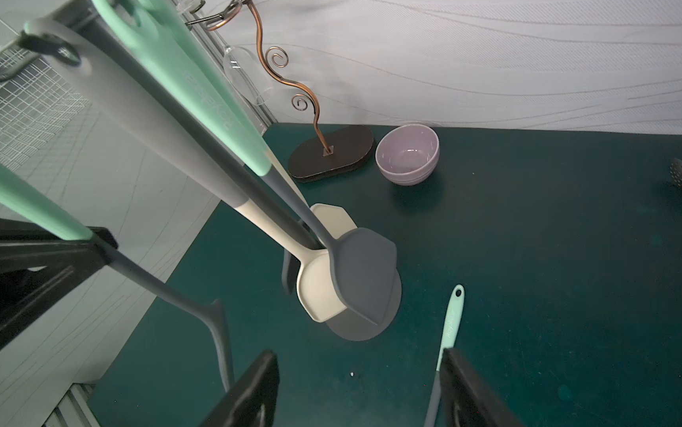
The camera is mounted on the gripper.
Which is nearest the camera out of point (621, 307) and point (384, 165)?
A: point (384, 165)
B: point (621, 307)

B

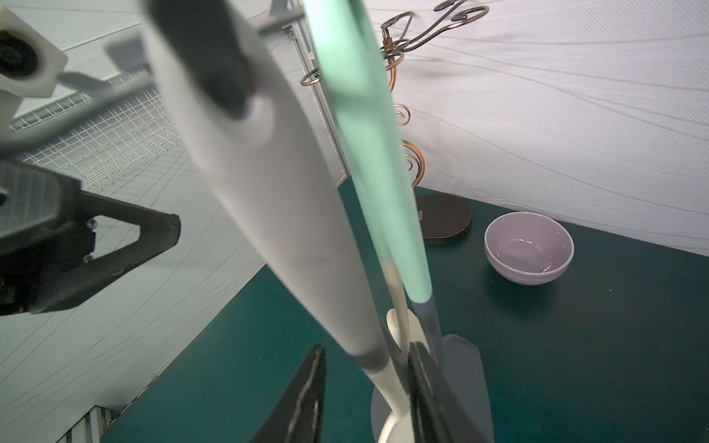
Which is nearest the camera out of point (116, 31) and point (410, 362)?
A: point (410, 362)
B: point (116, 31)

A

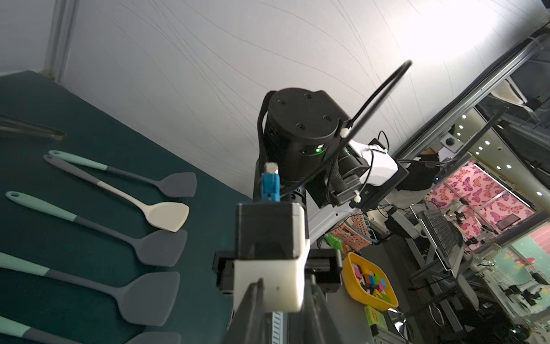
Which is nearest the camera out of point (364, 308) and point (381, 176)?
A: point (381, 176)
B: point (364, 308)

A

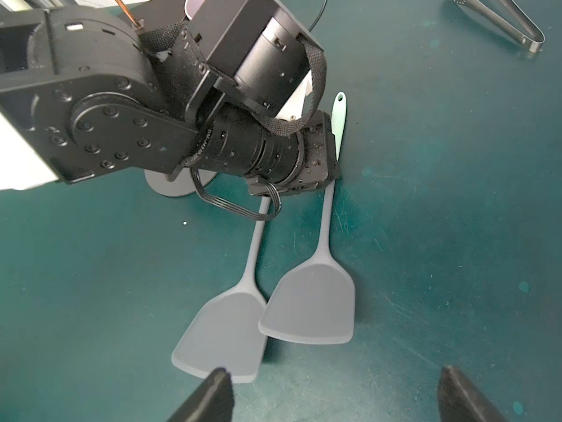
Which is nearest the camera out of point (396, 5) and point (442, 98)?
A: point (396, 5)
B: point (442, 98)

B

